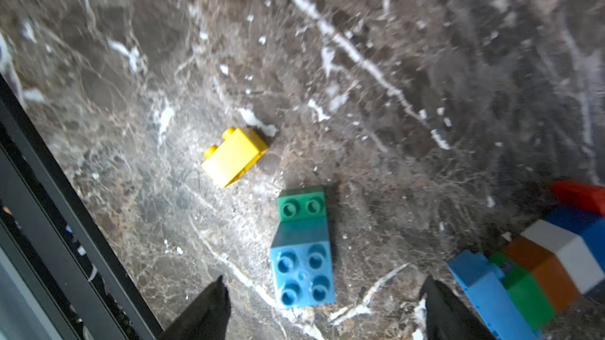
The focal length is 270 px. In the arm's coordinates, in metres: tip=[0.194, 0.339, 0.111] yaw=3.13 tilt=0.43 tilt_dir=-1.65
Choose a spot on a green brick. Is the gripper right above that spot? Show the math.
Green brick: at (303, 208)
Where the gripper would land: (322, 233)
Gap right in the image ≈ -0.011 m
Gap up in the image ≈ 0.005 m
Image right, in the arm's axes = (cos(yaw), sin(yaw)) = (cos(3.13), sin(3.13)) = (-1.000, 0.012)
Image up, in the arm's axes = (-sin(yaw), cos(yaw)) = (-0.012, -1.000)
Move = gap right × image right + gap up × image up = -0.011 × (-1.000, 0.012) + 0.005 × (-0.012, -1.000) = (0.011, -0.005) m
New position = tip + move = (0.194, 0.339) + (0.011, -0.005) = (0.205, 0.334) m
Length of the move = √(0.011² + (-0.005)²) = 0.012 m
Lined up (within 0.02 m)? 0.012 < 0.02, so yes
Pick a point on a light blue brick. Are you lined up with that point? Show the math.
Light blue brick: at (304, 275)
Where the gripper would land: (322, 233)
Gap right in the image ≈ -0.009 m
Gap up in the image ≈ -0.018 m
Image right, in the arm's axes = (cos(yaw), sin(yaw)) = (cos(3.13), sin(3.13)) = (-1.000, 0.012)
Image up, in the arm's axes = (-sin(yaw), cos(yaw)) = (-0.012, -1.000)
Move = gap right × image right + gap up × image up = -0.009 × (-1.000, 0.012) + (-0.018) × (-0.012, -1.000) = (0.009, 0.018) m
New position = tip + move = (0.194, 0.339) + (0.009, 0.018) = (0.203, 0.357) m
Length of the move = √(0.009² + 0.018²) = 0.02012 m
Lined up (within 0.02 m)? 0.02012 ≥ 0.02, so no
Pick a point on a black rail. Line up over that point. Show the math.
Black rail: at (39, 181)
Where the gripper would land: (322, 233)
Gap right in the image ≈ -0.203 m
Gap up in the image ≈ 0.017 m
Image right, in the arm's axes = (cos(yaw), sin(yaw)) = (cos(3.13), sin(3.13)) = (-1.000, 0.012)
Image up, in the arm's axes = (-sin(yaw), cos(yaw)) = (-0.012, -1.000)
Move = gap right × image right + gap up × image up = -0.203 × (-1.000, 0.012) + 0.017 × (-0.012, -1.000) = (0.203, -0.019) m
New position = tip + move = (0.194, 0.339) + (0.203, -0.019) = (0.397, 0.320) m
Length of the move = √(0.203² + (-0.019)²) = 0.204 m
Already lined up (within 0.02 m)? 0.204 ≥ 0.02, so no
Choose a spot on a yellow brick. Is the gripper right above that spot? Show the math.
Yellow brick: at (233, 155)
Where the gripper would land: (322, 233)
Gap right in the image ≈ -0.053 m
Gap up in the image ≈ 0.038 m
Image right, in the arm's axes = (cos(yaw), sin(yaw)) = (cos(3.13), sin(3.13)) = (-1.000, 0.012)
Image up, in the arm's axes = (-sin(yaw), cos(yaw)) = (-0.012, -1.000)
Move = gap right × image right + gap up × image up = -0.053 × (-1.000, 0.012) + 0.038 × (-0.012, -1.000) = (0.053, -0.039) m
New position = tip + move = (0.194, 0.339) + (0.053, -0.039) = (0.247, 0.300) m
Length of the move = √(0.053² + (-0.039)²) = 0.066 m
Lined up (within 0.02 m)? 0.066 ≥ 0.02, so no
